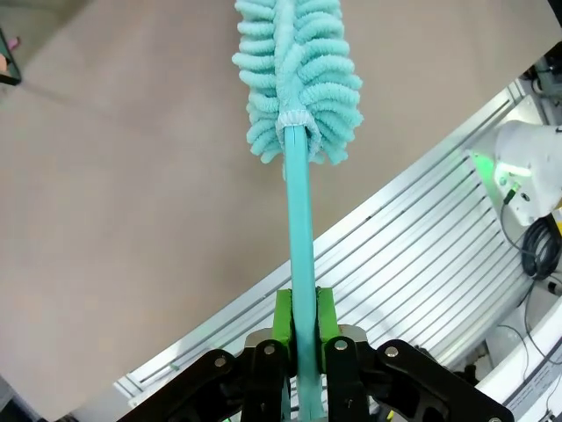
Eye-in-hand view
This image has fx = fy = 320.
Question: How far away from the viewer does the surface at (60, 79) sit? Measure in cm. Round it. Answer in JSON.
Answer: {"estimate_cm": 29}

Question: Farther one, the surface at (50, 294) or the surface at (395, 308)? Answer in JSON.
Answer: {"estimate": "surface at (395, 308)"}

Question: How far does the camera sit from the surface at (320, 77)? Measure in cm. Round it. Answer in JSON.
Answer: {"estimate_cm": 13}

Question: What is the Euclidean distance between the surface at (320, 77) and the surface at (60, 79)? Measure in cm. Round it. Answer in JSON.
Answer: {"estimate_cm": 35}

